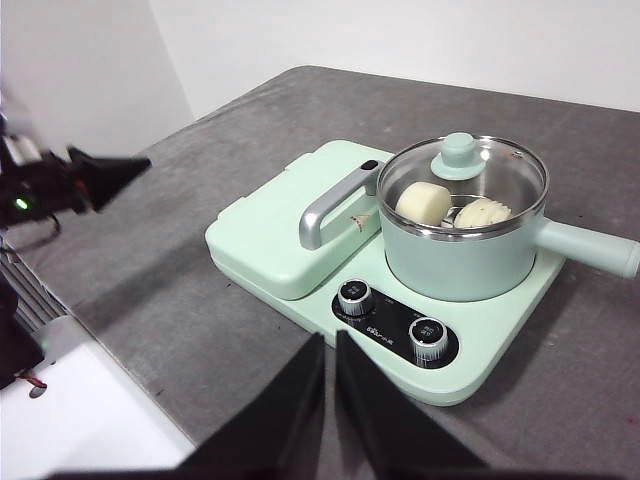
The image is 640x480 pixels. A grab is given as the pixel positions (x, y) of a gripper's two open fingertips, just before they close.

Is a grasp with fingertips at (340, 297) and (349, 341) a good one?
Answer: No

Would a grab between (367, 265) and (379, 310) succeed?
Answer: No

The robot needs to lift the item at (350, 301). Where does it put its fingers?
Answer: [[336, 313], [373, 287]]

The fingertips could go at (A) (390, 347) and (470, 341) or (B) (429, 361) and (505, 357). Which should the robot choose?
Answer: A

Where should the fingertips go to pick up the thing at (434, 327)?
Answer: [[399, 341], [459, 341]]

